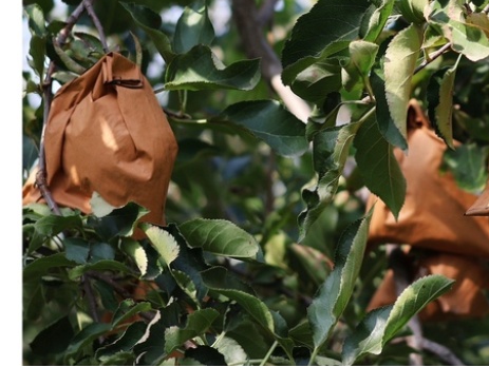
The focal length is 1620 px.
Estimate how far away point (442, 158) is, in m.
1.576
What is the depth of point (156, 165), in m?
1.272
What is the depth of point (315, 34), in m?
1.218
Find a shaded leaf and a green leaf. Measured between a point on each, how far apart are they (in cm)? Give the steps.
Shaded leaf: pixel (210, 72), depth: about 135.4 cm
Green leaf: pixel (338, 283), depth: about 123.3 cm
Offset in the image plane: about 19.3 cm
Depth offset = 135.4 - 123.3 = 12.1 cm
Distance = sqrt(offset in the image plane^2 + depth offset^2) = sqrt(19.3^2 + 12.1^2) = 22.8 cm
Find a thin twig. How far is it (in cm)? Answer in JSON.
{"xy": [52, 66], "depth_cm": 134.5}
